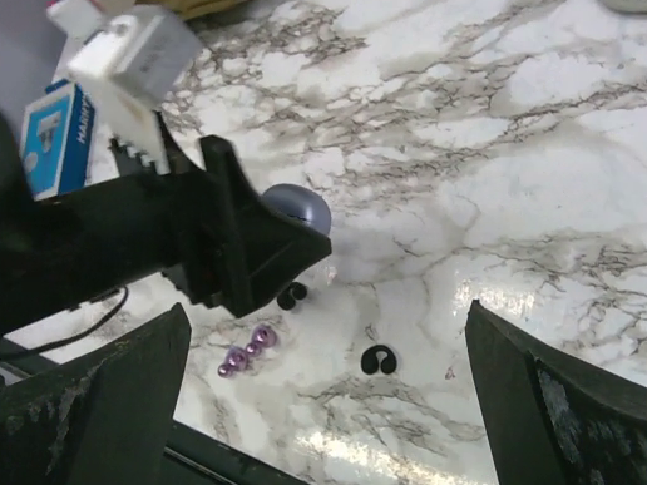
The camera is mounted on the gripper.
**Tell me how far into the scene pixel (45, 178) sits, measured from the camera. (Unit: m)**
Looks like 0.635 meters.

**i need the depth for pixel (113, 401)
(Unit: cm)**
Approximately 10.1 centimeters.

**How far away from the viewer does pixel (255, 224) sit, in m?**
Looks like 0.280 meters.

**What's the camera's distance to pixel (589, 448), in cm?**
Looks like 7.3 centimeters.

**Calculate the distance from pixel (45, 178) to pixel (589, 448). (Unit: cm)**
The distance is about 69.5 centimeters.

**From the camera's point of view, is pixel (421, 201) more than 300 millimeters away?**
Yes

